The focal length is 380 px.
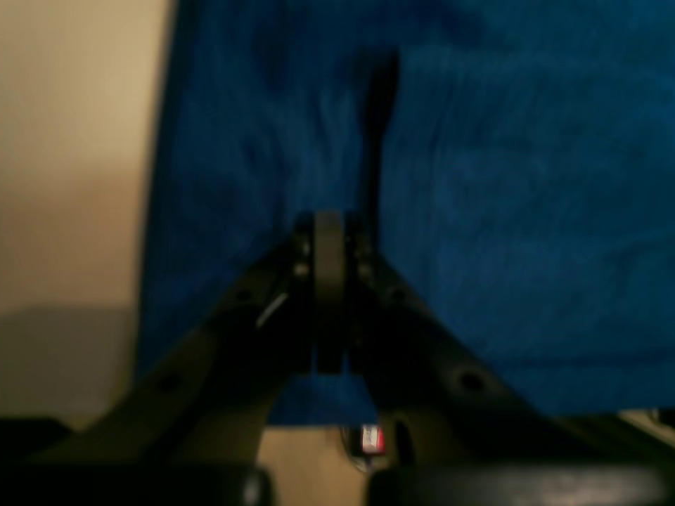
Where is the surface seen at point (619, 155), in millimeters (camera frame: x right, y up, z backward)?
(109, 38, -150)

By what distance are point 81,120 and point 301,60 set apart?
0.225 feet

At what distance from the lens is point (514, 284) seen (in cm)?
14.9

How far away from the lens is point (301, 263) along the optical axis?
3.74 inches

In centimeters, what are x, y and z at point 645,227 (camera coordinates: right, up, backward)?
(12.5, 1.0, -15.8)

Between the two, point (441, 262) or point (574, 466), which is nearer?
point (574, 466)

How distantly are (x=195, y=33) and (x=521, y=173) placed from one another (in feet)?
0.397

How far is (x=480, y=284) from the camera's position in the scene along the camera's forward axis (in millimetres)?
145

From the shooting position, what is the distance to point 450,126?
5.30 inches

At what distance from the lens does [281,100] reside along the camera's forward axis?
0.400 feet

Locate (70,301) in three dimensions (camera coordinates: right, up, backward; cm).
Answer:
(-8.5, -1.5, -11.8)

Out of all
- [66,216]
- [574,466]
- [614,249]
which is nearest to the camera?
[574,466]

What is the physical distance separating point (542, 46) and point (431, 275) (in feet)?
0.296

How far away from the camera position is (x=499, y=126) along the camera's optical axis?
139 mm

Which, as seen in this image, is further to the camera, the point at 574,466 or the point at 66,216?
the point at 66,216

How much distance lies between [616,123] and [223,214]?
150mm

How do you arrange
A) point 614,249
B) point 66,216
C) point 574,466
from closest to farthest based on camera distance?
point 574,466
point 66,216
point 614,249

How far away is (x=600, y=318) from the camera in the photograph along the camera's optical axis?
0.522 feet

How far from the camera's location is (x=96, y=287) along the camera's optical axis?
0.119 meters

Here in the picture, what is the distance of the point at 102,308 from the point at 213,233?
1.69 inches

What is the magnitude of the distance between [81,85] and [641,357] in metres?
0.232

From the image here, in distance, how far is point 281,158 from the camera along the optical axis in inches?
4.90
